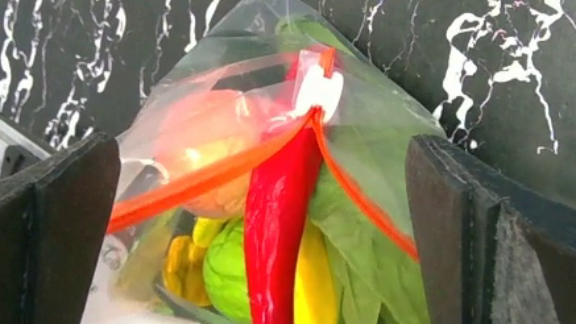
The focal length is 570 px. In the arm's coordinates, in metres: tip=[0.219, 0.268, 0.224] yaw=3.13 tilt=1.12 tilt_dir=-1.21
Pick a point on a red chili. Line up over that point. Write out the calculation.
Red chili: pixel (285, 178)
Spot straight below the gripper: (491, 143)
Gap right in the picture ≈ -0.040 m
Gap up in the picture ≈ -0.012 m
Picture right, in the arm's axes = (cos(yaw), sin(yaw)) = (cos(3.13), sin(3.13)) = (-1.000, 0.012)
Picture up, in the arm's axes = (-sin(yaw), cos(yaw)) = (-0.012, -1.000)
Move = gap right * picture right + gap up * picture up = -0.040 * (-1.000, 0.012) + (-0.012) * (-0.012, -1.000) = (0.040, 0.012) m
Goal = tip + move = (0.219, 0.268) + (0.040, 0.012) = (0.259, 0.280) m
Distance to move = sqrt(0.040^2 + 0.012^2) = 0.042 m
Lined up before moving (within 0.02 m)? 0.042 >= 0.02, so no
